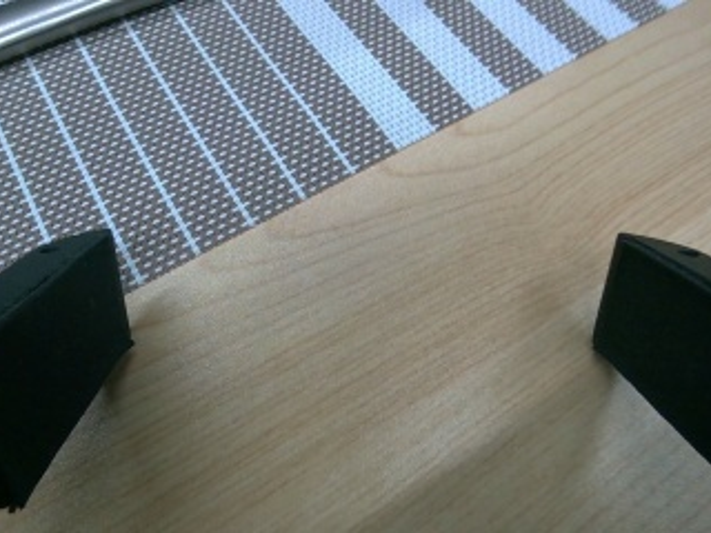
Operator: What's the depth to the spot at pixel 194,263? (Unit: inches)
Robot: 3.9 in
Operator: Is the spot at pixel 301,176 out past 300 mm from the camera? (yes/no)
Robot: No
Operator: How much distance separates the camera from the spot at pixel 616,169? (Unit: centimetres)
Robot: 11.7 cm
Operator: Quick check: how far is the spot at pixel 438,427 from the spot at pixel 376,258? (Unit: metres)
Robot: 0.036 m
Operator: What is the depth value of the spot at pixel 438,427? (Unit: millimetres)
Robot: 92 mm
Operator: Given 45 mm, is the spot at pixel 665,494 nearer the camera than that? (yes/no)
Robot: No
